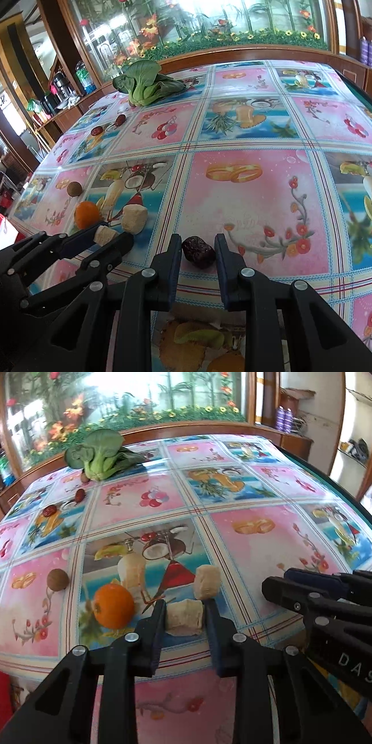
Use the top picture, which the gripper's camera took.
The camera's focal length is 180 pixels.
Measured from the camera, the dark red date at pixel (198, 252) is 11 cm away.
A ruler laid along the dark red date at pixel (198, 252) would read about 3 cm.
